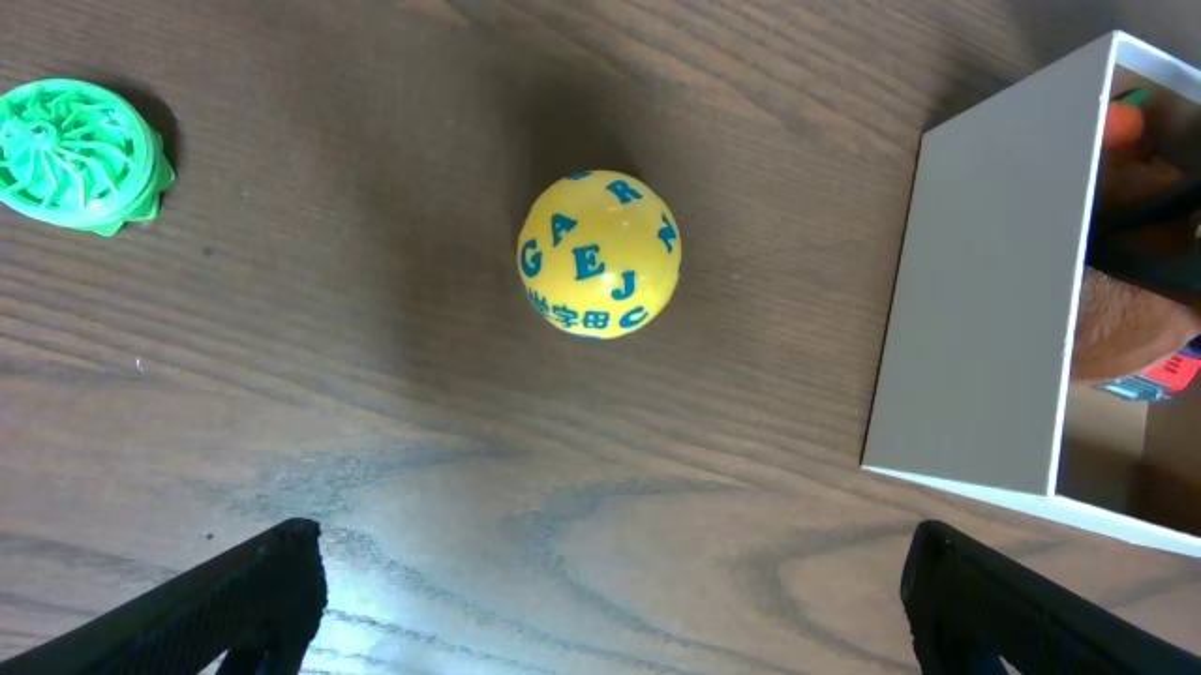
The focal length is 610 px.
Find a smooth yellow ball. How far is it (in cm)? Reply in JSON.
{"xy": [599, 254], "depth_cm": 21.5}
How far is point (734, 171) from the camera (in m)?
0.303
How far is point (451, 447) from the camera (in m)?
0.258
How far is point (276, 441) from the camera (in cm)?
24.2
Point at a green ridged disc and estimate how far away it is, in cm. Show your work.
Location: (77, 154)
Endpoints: (88, 83), (88, 231)
Size in pixels = 231 - 83 = 148 px
Actual size: about 5.2 cm
Depth = focal length * actual size / size in pixels = 610 * 5.2 / 148 = 21.4 cm
